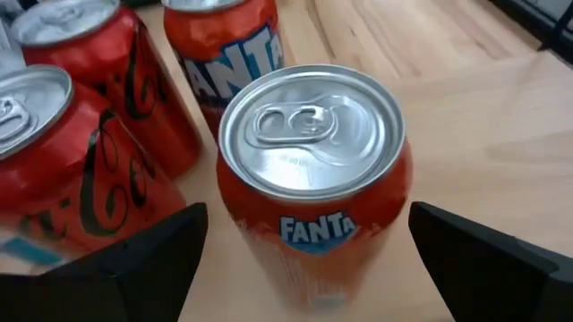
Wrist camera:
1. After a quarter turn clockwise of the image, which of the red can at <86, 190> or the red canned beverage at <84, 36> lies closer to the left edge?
the red can
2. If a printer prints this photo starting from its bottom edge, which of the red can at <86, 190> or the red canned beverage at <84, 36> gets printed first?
the red can
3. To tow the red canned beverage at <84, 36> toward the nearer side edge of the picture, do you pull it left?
yes
